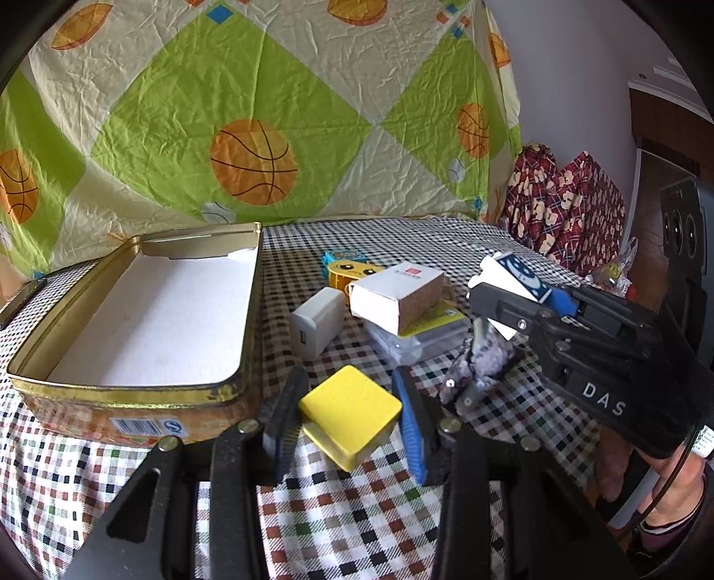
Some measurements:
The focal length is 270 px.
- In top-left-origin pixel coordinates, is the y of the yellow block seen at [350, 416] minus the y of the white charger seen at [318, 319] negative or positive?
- positive
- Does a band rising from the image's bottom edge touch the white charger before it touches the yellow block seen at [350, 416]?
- no
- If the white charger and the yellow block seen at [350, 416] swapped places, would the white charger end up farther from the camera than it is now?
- no
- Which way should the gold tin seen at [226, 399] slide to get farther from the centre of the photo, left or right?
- left
